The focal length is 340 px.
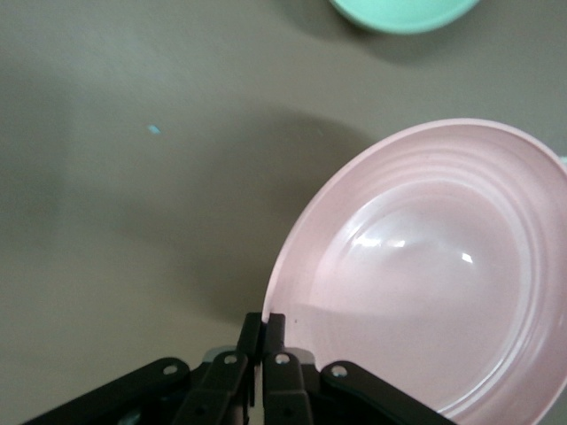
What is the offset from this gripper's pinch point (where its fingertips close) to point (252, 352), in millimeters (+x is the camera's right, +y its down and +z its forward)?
(-2, -11, -35)

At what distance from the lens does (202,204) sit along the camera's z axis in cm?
30.4

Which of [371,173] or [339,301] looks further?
[339,301]

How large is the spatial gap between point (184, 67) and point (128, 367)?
289 mm

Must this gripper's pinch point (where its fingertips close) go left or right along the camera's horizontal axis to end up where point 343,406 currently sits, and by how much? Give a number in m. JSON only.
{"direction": "right", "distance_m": 0.028}

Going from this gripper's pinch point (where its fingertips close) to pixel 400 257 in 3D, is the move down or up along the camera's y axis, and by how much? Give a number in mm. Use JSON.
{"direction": "up", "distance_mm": 41}

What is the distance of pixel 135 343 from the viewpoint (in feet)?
1.099

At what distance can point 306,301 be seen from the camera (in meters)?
0.173

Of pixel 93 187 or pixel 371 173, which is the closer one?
pixel 371 173

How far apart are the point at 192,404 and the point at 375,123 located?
10.20 inches

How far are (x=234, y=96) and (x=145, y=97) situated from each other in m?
0.073

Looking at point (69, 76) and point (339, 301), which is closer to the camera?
point (339, 301)

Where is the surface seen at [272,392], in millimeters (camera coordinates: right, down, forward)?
(-4, 48, 94)

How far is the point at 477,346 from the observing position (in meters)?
0.195

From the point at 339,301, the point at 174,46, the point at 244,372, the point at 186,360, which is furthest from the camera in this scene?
the point at 186,360

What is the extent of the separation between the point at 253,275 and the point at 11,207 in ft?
0.731

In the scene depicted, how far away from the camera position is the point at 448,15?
22.8 cm

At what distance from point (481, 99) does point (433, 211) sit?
17.3 cm

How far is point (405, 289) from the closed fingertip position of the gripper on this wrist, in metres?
0.080

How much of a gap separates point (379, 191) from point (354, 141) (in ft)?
0.452

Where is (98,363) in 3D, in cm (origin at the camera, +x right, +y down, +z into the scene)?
(-18.7, 14.7, 33.9)

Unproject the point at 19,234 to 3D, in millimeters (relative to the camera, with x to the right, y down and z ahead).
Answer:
(-240, 16, 306)

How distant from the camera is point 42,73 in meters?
0.275

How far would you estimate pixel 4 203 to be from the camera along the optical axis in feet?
0.982

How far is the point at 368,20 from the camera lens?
0.233m

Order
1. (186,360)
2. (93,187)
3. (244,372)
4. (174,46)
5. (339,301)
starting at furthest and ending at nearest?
(186,360) > (93,187) > (174,46) > (339,301) > (244,372)

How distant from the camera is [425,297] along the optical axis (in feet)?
0.612
